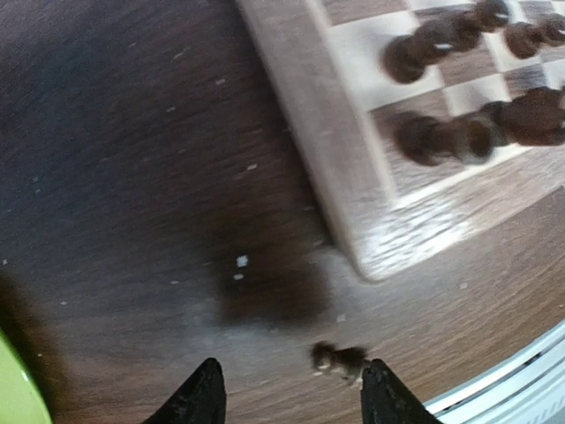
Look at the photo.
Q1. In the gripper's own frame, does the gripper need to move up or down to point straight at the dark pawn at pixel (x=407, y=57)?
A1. up

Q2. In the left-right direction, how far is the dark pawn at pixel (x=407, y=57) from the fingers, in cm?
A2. right 3.3 cm

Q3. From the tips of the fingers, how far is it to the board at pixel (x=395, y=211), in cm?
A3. approx. 6.5 cm

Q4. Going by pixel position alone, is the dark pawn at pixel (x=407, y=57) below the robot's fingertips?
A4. no

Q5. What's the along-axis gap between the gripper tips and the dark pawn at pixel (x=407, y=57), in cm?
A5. approx. 2.3 cm

